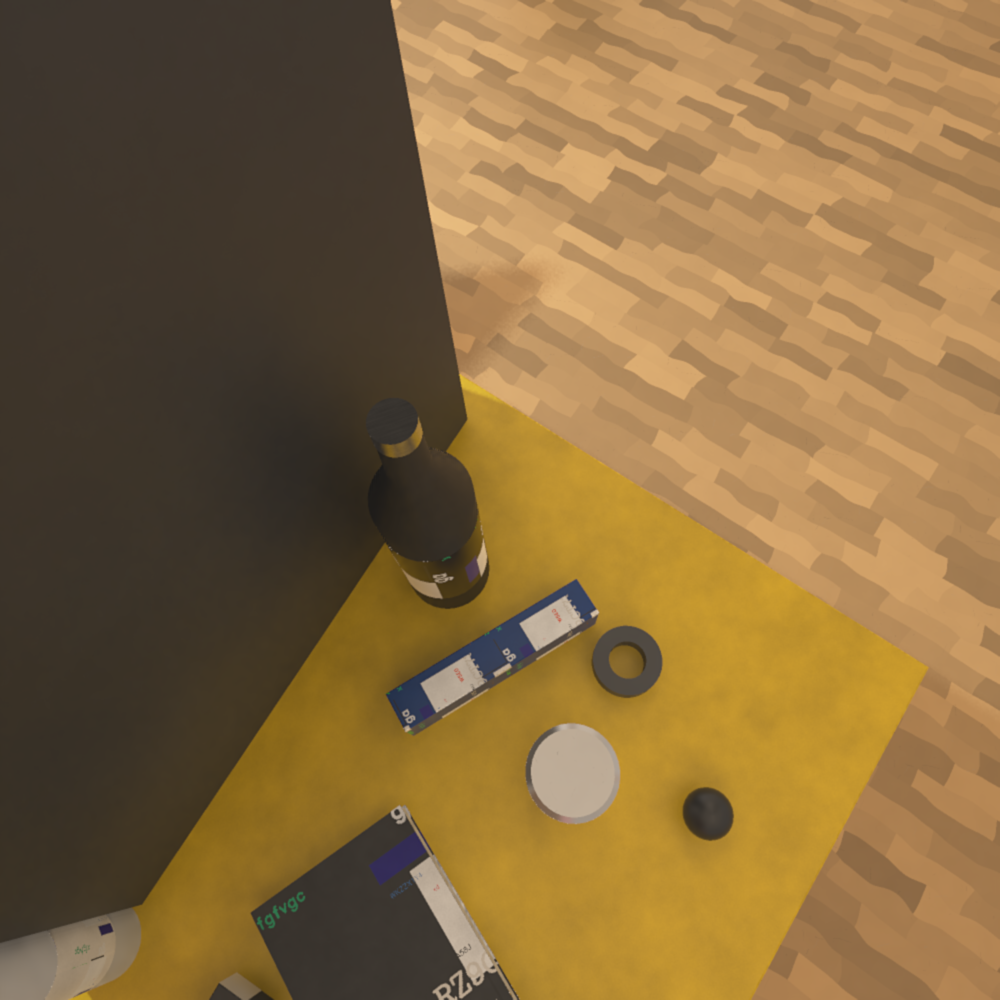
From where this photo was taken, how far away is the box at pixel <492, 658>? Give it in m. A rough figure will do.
0.63 m.

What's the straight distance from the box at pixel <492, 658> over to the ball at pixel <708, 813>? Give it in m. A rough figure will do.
0.21 m.

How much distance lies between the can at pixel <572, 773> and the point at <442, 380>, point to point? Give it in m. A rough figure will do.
0.34 m.

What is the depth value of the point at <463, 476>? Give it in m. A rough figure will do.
0.53 m.

